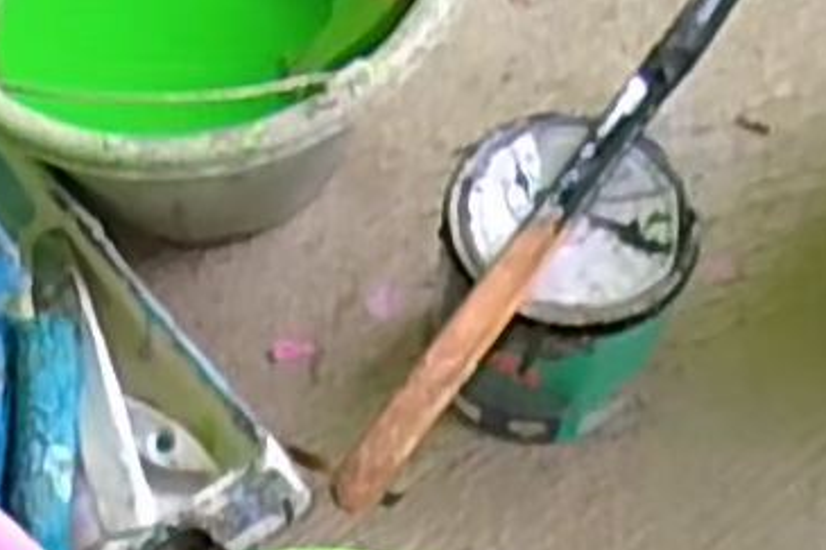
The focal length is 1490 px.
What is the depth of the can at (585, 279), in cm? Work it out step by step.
Opposite edges: (558, 111), (558, 443)
True size ≈ 15.0 cm
Size in the image = 443 - 111 = 332 px
Depth = focal length * true size / size in the image = 1490 * 15.0 / 332 = 67.3 cm
